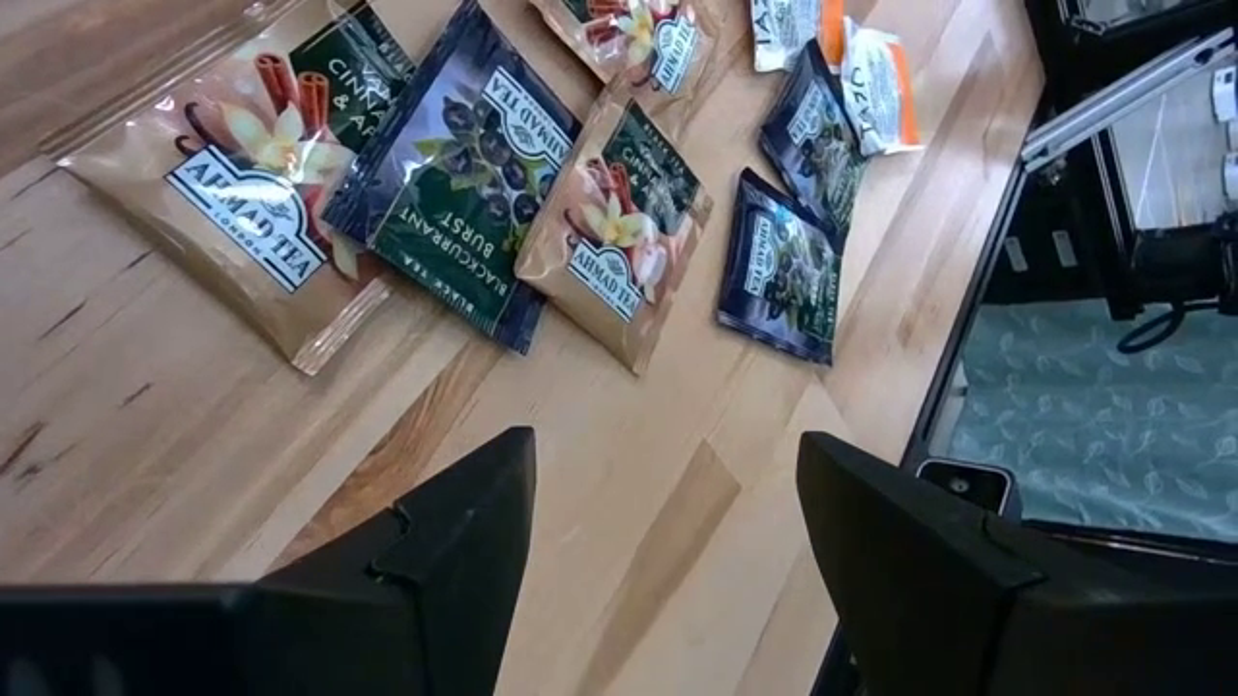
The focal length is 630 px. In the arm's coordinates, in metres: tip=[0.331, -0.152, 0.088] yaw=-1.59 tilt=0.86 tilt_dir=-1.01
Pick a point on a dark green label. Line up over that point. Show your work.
Dark green label: at (664, 186)
Going straight down, the gripper lands at: (447, 442)
Offset right in the image ≈ 0.075 m
Offset up in the image ≈ 0.086 m
Image right, in the arm's axes = (cos(yaw), sin(yaw)) = (cos(-1.59), sin(-1.59)) = (-0.019, -1.000)
Image up, in the arm's axes = (-sin(yaw), cos(yaw)) = (1.000, -0.019)
Move = offset right * image right + offset up * image up = 0.075 * (-0.019, -1.000) + 0.086 * (1.000, -0.019) = (0.085, -0.077) m
Goal = tip + move = (0.331, -0.152) + (0.085, -0.077) = (0.416, -0.229) m
Distance to move = sqrt(0.085^2 + (-0.077)^2) = 0.115 m
Lined up already (within 0.02 m)? 0.115 >= 0.02, so no
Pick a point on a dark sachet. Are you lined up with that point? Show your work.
Dark sachet: at (445, 190)
Going straight down, the gripper lands at: (447, 442)
Offset right in the image ≈ -0.006 m
Offset up in the image ≈ 0.066 m
Image right, in the arm's axes = (cos(yaw), sin(yaw)) = (cos(-1.59), sin(-1.59)) = (-0.019, -1.000)
Image up, in the arm's axes = (-sin(yaw), cos(yaw)) = (1.000, -0.019)
Move = offset right * image right + offset up * image up = -0.006 * (-0.019, -1.000) + 0.066 * (1.000, -0.019) = (0.066, 0.005) m
Goal = tip + move = (0.331, -0.152) + (0.066, 0.005) = (0.397, -0.147) m
Distance to move = sqrt(0.066^2 + 0.005^2) = 0.066 m
Lined up (within 0.02 m)? 0.066 >= 0.02, so no
